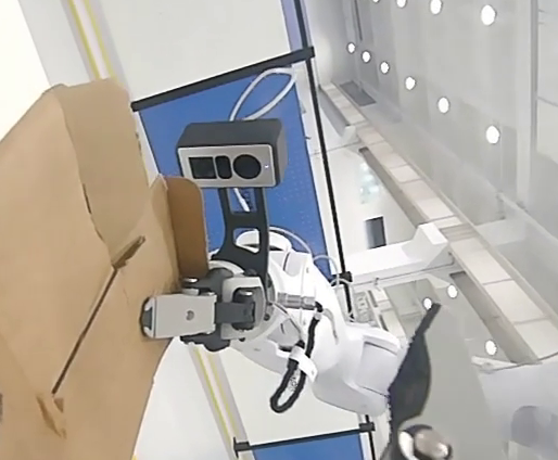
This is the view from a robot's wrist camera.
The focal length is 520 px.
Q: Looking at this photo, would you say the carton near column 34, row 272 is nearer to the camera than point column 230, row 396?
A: Yes
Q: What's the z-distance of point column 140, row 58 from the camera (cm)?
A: 297.3
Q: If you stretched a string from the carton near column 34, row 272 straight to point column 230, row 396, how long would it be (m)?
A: 4.243
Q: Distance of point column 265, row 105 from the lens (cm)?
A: 313.7
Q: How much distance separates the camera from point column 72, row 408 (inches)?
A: 6.3
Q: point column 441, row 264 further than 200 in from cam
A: Yes
